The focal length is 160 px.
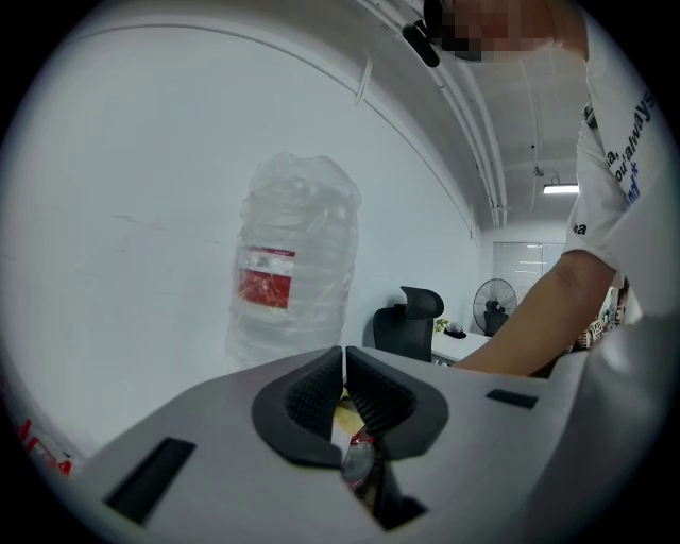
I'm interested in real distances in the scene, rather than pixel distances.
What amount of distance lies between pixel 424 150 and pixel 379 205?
901 mm

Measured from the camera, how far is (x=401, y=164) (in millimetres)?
835

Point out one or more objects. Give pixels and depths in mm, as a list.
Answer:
- wrapped bottle [293,266]: 246 mm

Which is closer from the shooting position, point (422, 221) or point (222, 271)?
point (222, 271)

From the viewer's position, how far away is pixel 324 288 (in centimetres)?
27.1

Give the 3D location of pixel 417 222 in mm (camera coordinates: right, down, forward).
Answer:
(489, -302, 940)

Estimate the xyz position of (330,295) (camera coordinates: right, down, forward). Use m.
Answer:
(-0.016, 0.046, 0.279)

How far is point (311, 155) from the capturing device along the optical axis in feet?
1.641

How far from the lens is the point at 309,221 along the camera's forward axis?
0.821 feet

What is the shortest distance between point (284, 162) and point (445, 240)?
147.2 centimetres

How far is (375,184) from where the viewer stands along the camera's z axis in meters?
0.699

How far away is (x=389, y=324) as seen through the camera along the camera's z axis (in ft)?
2.233

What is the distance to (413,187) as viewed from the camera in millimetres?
921

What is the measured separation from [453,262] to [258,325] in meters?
1.747

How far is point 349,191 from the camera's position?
0.281m

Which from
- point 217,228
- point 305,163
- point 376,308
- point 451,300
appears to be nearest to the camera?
point 305,163

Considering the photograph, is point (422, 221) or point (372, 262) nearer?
point (372, 262)

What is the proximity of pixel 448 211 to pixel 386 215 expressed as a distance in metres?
1.073
